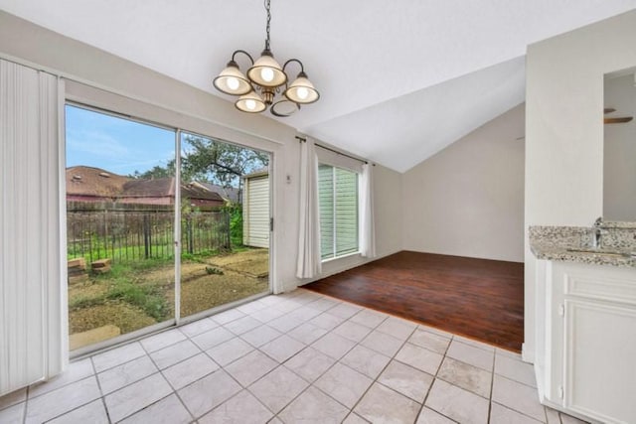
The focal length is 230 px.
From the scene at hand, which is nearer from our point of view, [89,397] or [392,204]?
[89,397]

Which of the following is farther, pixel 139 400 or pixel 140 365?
pixel 140 365

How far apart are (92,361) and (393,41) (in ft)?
11.2

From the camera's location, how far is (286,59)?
2.03m

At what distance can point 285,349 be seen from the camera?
1.96 meters

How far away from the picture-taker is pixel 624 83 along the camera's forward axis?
64.2 inches

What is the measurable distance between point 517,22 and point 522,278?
3.86 meters

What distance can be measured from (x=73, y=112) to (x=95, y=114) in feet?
0.44

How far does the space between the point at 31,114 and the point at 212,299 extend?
2.15 meters

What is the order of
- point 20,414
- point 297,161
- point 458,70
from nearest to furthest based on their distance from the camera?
point 20,414 → point 458,70 → point 297,161

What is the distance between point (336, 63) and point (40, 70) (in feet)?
7.01

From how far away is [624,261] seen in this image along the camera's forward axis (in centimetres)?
110

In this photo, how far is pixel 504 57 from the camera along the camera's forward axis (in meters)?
2.01

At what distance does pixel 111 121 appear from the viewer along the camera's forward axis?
1977mm

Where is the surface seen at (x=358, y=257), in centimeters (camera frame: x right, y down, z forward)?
(85, 97, 490)

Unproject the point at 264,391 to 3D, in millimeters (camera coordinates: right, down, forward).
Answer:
(-344, 1165, 1499)

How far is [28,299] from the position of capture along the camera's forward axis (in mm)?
1532

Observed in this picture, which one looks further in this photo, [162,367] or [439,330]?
[439,330]

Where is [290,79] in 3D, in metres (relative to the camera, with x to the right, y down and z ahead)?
(-0.27, -1.30, 2.27)

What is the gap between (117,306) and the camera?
2.11 metres

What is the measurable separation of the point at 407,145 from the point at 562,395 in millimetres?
4336

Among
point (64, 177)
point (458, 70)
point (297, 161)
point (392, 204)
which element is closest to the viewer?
point (64, 177)

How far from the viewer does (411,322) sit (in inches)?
95.2
